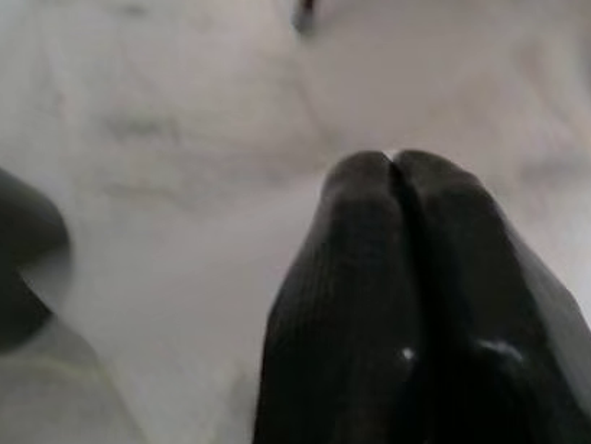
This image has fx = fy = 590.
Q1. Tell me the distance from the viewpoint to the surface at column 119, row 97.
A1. 80.0 centimetres.

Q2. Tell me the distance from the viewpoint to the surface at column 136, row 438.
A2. 69.5 centimetres.

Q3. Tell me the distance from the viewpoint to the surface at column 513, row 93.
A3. 72.0 centimetres.

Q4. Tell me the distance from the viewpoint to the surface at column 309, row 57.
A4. 77.3 centimetres.

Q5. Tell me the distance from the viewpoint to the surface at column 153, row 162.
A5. 76.4 centimetres.

